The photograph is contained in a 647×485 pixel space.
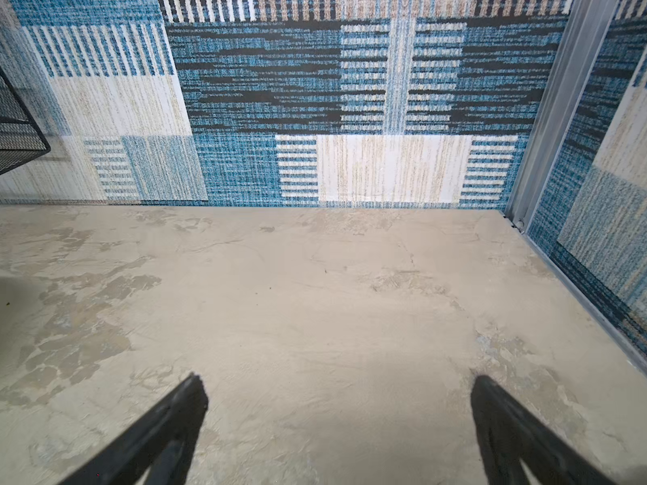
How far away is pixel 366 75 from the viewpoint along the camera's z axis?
0.404 metres

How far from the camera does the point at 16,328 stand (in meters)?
0.289

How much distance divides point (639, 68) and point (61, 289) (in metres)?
0.687

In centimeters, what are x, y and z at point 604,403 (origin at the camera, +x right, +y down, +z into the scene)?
(21.8, 11.7, 20.0)

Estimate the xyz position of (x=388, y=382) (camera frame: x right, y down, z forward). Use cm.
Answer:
(5.4, 10.8, 22.4)

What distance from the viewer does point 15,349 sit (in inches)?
10.60

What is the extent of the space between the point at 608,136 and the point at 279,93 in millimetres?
444

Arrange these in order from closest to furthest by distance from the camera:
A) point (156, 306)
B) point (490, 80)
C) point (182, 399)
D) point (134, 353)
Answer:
1. point (182, 399)
2. point (134, 353)
3. point (156, 306)
4. point (490, 80)

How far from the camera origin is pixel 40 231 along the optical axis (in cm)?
44.6

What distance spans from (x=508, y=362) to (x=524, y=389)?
0.023 meters

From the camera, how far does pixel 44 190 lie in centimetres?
55.4

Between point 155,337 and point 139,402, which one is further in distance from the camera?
point 155,337

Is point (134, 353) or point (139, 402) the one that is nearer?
point (139, 402)

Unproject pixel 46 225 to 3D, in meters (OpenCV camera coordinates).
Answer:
(-0.441, -0.026, 0.461)

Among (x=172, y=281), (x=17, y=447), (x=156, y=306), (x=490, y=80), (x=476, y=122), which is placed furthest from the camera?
(x=476, y=122)

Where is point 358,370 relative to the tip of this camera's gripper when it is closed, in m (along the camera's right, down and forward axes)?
(0.026, 0.053, 0.139)

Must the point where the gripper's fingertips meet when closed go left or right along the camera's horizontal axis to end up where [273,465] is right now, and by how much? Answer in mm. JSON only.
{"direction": "left", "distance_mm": 37}

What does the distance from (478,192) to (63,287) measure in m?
0.612

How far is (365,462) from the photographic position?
18.2 centimetres

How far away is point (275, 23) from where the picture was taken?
0.387m

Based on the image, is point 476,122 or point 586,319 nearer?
point 586,319

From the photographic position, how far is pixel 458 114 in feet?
1.363

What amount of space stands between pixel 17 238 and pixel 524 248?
73.3 centimetres

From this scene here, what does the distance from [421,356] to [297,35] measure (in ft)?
1.382

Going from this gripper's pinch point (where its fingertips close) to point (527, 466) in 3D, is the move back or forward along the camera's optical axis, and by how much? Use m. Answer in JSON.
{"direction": "back", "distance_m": 0.029}

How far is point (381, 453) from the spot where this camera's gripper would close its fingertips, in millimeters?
129

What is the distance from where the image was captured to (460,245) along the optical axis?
372mm
